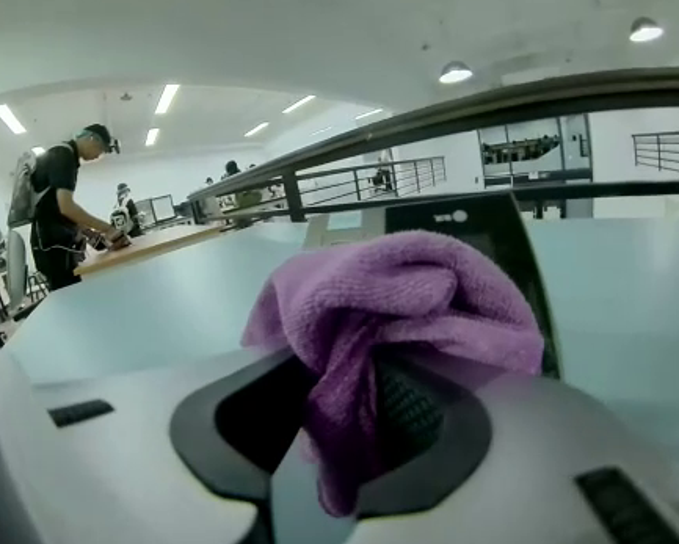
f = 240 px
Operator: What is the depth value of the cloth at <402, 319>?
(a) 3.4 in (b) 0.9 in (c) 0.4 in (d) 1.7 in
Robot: (a) 3.4 in
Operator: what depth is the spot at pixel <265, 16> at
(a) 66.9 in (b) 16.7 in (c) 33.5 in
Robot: (a) 66.9 in
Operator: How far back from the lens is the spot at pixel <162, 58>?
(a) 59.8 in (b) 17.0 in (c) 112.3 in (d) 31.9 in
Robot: (a) 59.8 in
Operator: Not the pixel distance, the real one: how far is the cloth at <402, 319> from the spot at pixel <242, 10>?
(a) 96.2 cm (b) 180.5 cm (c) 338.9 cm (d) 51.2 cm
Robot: (c) 338.9 cm
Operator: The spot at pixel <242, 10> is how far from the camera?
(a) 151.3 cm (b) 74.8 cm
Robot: (a) 151.3 cm
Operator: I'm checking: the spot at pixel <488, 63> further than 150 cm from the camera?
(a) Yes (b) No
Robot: (a) Yes
